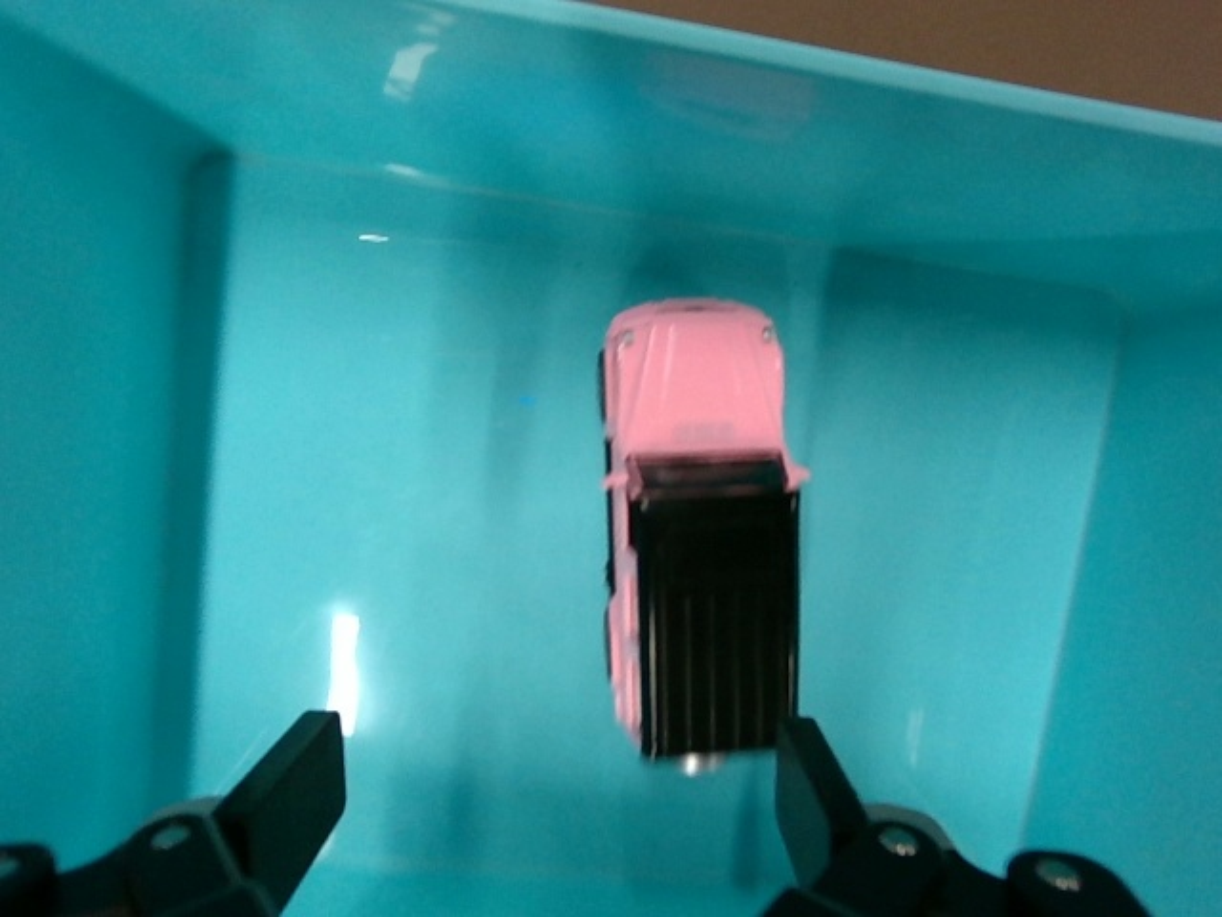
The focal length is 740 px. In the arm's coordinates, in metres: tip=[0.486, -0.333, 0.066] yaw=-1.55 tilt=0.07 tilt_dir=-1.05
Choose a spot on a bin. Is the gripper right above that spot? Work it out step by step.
Bin: pixel (329, 247)
Spot straight below the gripper: (565, 631)
Gap right in the picture ≈ -0.068 m
Gap up in the picture ≈ 0.118 m
Picture right, in the arm's axes = (cos(yaw), sin(yaw)) = (cos(-1.55), sin(-1.55)) = (0.021, -1.000)
Picture up, in the arm's axes = (-sin(yaw), cos(yaw)) = (1.000, 0.021)
Move = gap right · picture right + gap up · picture up = -0.068 · (0.021, -1.000) + 0.118 · (1.000, 0.021) = (0.117, 0.070) m
Goal = tip + move = (0.486, -0.333) + (0.117, 0.070) = (0.603, -0.263) m
Length of the move = √(0.117² + 0.070²) = 0.136 m
Lined up (within 0.02 m)? 0.136 ≥ 0.02, so no
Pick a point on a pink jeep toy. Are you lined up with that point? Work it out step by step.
Pink jeep toy: pixel (701, 482)
Spot straight below the gripper: (565, 631)
Gap right in the picture ≈ 0.035 m
Gap up in the picture ≈ 0.051 m
Picture right, in the arm's axes = (cos(yaw), sin(yaw)) = (cos(-1.55), sin(-1.55)) = (0.021, -1.000)
Picture up, in the arm's axes = (-sin(yaw), cos(yaw)) = (1.000, 0.021)
Move = gap right · picture right + gap up · picture up = 0.035 · (0.021, -1.000) + 0.051 · (1.000, 0.021) = (0.052, -0.034) m
Goal = tip + move = (0.486, -0.333) + (0.052, -0.034) = (0.538, -0.367) m
Length of the move = √(0.052² + (-0.034)²) = 0.062 m
Lined up (within 0.02 m)? 0.062 ≥ 0.02, so no
